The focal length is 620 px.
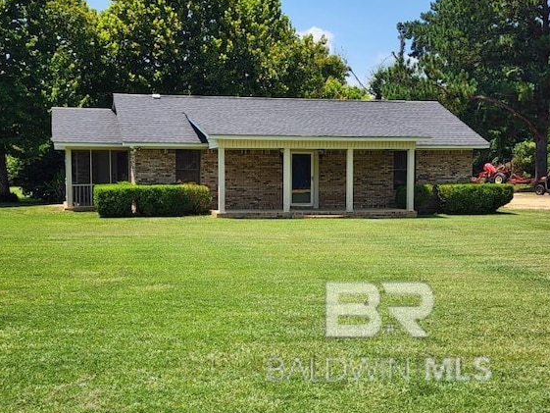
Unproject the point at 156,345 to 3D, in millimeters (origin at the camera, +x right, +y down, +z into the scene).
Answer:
(-1003, 1177, 5194)

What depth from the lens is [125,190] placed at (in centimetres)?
1850

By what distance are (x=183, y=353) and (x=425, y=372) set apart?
1.91m

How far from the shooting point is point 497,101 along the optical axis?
34492 millimetres

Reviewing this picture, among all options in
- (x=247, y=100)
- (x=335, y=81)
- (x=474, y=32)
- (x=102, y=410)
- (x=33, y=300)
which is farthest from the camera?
(x=335, y=81)

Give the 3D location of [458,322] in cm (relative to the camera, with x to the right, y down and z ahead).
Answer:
(179, 113, 607)

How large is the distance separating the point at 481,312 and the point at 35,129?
1006 inches

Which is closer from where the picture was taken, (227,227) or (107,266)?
(107,266)

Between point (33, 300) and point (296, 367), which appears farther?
point (33, 300)

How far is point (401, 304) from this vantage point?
673 cm

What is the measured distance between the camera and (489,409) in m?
4.06

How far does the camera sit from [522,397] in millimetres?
4254

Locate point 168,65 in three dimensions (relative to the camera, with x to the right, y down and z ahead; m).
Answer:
(-5.98, -7.90, 34.52)

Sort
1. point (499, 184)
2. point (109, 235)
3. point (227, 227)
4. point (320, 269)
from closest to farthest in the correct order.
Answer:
point (320, 269) → point (109, 235) → point (227, 227) → point (499, 184)

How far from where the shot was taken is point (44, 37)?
29.7m

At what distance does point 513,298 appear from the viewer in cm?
714

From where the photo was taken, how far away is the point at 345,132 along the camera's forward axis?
20604 millimetres

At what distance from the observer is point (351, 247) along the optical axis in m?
11.5

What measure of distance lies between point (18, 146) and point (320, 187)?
46.8 ft

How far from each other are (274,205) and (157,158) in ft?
14.6

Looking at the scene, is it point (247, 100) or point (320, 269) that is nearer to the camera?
point (320, 269)

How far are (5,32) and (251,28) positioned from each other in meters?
13.6

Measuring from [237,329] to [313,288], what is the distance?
6.58 feet
